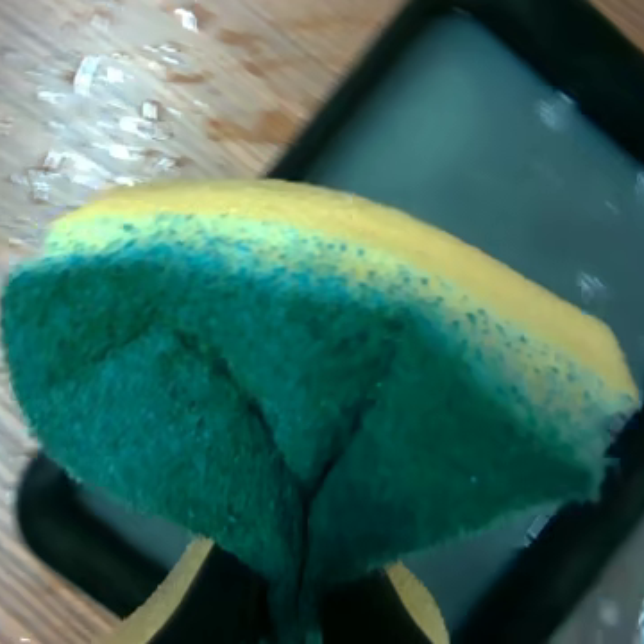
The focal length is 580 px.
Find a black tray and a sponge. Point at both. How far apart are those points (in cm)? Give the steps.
Black tray: at (555, 33), depth ≈ 22.2 cm
Sponge: at (333, 394), depth ≈ 6.6 cm
Gap across the image ≈ 15.4 cm
Depth gap = 22.2 - 6.6 = 15.6 cm
Distance = sqrt(gap across the image^2 + depth gap^2) = sqrt(15.4^2 + 15.6^2) = 21.9 cm
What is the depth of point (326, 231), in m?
0.066
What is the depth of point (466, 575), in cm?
24.5
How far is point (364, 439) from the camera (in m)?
0.068
